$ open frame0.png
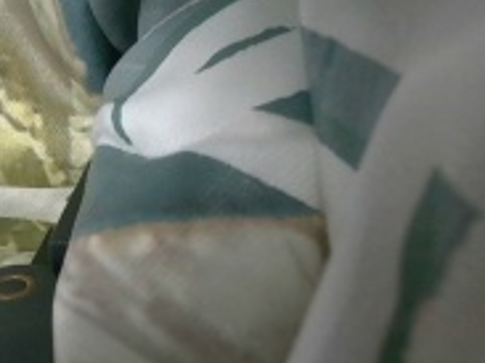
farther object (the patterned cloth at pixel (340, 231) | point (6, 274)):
point (6, 274)
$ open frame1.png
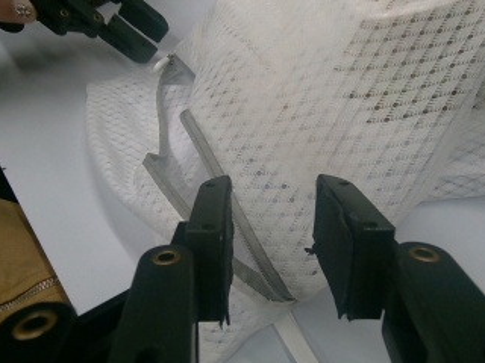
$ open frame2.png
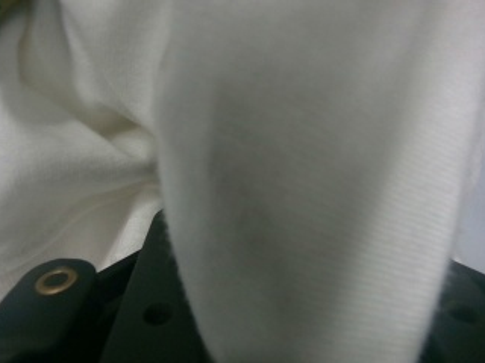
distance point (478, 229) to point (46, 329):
16.4 centimeters
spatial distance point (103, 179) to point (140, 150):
1.5 centimeters
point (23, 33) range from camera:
10.8 centimeters
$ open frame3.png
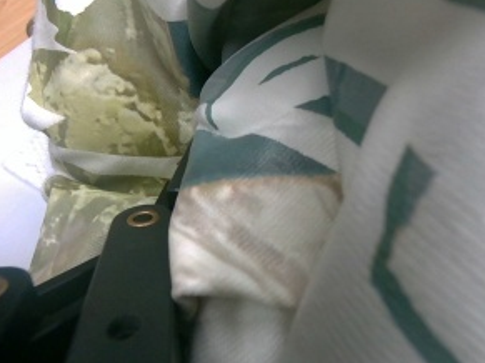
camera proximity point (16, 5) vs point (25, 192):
point (25, 192)
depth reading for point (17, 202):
34.2 centimeters
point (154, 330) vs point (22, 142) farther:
point (22, 142)
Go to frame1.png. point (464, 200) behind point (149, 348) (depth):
15.6 centimeters
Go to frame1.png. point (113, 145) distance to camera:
26.2 centimeters
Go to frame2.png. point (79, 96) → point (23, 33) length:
2.6 centimeters
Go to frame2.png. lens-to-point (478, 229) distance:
14.4 centimeters
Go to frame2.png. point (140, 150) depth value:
11.2 centimeters
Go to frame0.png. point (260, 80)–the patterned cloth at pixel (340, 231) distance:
2.3 centimeters
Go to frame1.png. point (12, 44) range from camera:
34.2 centimeters
